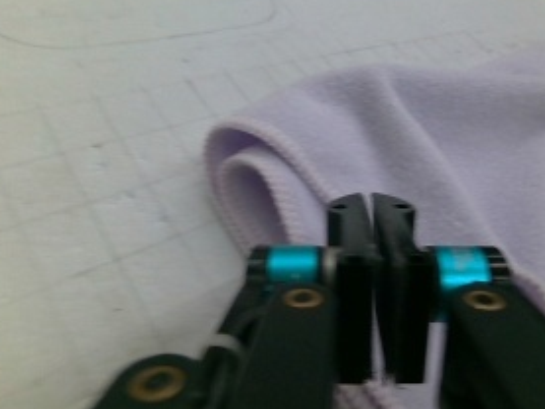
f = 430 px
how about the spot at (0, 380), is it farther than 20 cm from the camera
No.
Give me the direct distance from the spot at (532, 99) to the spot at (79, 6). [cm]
That's roughly 22.0 cm.
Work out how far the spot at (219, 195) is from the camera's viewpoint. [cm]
It's about 15.1 cm away.
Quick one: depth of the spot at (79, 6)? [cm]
Approximately 21.2 cm.
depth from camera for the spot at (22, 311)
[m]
The depth is 0.123 m.
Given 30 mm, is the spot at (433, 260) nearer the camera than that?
No.
